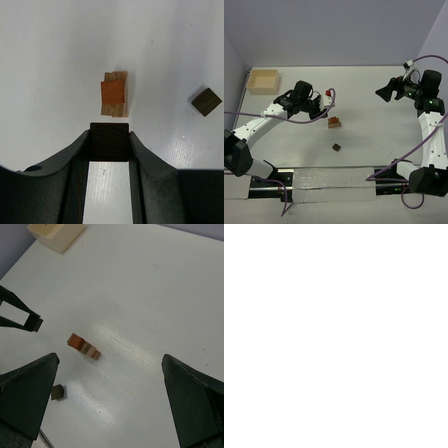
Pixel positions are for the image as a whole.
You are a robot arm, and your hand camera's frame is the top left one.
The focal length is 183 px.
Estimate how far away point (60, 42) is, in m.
0.320
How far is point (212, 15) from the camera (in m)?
0.288
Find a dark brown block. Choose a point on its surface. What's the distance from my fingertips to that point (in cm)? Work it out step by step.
Where the fingertips would meet: at (109, 134), depth ≈ 14.9 cm
Dark brown block: at (109, 134), depth ≈ 13.9 cm
Forward = object depth − fingertip depth = 13.9 − 14.9 = -1.0 cm
Right of the fingertips ≈ 0.0 cm
Down from the fingertips ≈ -0.1 cm
Distance = √(forward² + right² + down²) = √((-1.0)² + 0.0² + (-0.1)²) = 1.0 cm
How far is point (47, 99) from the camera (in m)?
0.324
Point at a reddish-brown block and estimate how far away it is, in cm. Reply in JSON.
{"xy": [112, 92], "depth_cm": 23.7}
